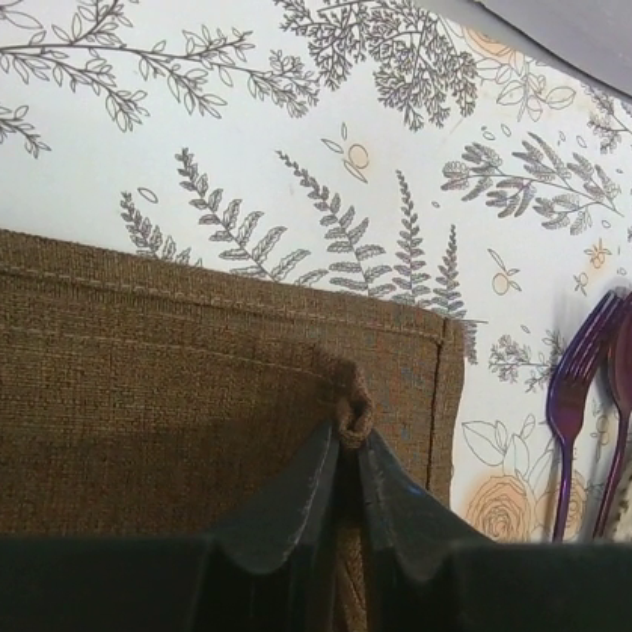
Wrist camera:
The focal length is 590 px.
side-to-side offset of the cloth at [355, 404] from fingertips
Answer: Right by 0.002 m
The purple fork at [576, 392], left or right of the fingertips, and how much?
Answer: Right by 0.093 m
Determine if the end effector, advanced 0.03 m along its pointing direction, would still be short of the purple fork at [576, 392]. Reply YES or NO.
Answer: YES
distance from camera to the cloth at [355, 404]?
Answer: 0.167 m
